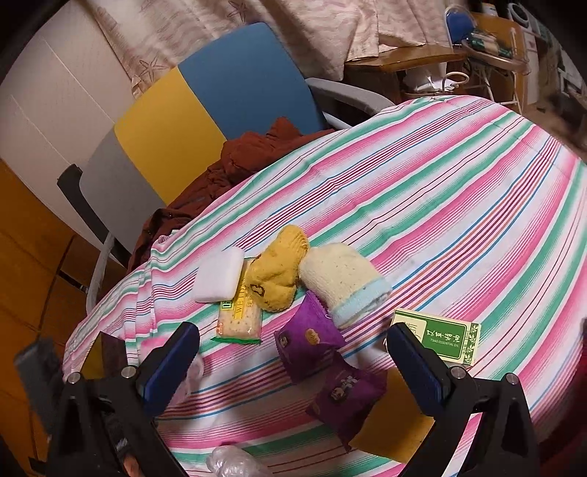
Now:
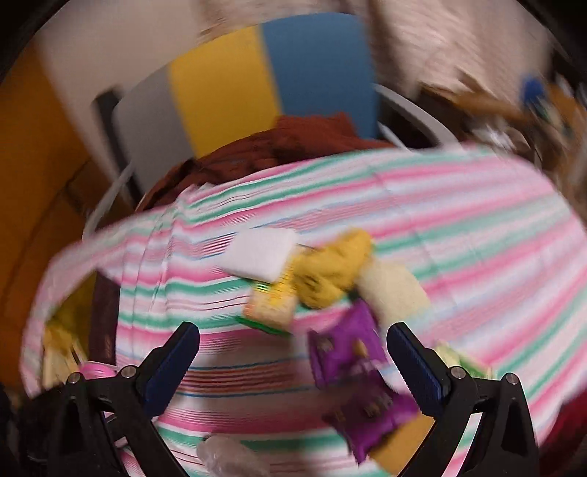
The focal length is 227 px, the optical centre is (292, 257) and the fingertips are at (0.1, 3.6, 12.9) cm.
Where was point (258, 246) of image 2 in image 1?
[214, 271]
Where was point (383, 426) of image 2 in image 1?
[352, 407]
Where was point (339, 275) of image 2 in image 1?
[279, 274]
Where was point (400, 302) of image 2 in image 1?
[343, 283]
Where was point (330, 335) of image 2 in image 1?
[285, 331]
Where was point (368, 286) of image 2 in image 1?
[308, 276]
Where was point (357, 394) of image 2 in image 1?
[326, 382]
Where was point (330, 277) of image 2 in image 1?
[271, 278]
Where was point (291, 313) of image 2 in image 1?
[256, 322]
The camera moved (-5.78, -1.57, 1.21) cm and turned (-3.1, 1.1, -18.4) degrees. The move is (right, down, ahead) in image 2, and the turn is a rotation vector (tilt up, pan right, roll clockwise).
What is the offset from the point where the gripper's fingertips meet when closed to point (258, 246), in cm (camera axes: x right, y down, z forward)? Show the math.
Match in image 1: (214, 271)
Lens distortion: too large to triangulate
Depth by eye ≈ 23.7 cm
Right of the camera = (x - centre x) * depth / focal length = (258 - 292) * 23.7 / 227 = -3.5 cm
Down from the camera = (y - centre y) * depth / focal length = (246 - 257) * 23.7 / 227 = -1.1 cm
From the fingertips = (right, down, depth) - fingertips = (-3.5, -1.1, 23.7) - (0.1, 3.6, 12.9) = (-3.6, -4.7, 10.8) cm
Would closing now pinch that exact spot? no
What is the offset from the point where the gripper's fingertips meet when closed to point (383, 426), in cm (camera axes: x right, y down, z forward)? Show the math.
Match in image 1: (352, 407)
Lens distortion: too large to triangulate
Depth by eye ≈ 11.5 cm
Right of the camera ≈ 6.3 cm
Down from the camera ≈ 11.8 cm
From the fingertips = (right, down, depth) - fingertips = (6.3, 11.8, 11.5) - (0.1, 3.6, 12.9) = (6.2, 8.2, -1.4) cm
Would closing now pinch that exact spot? no
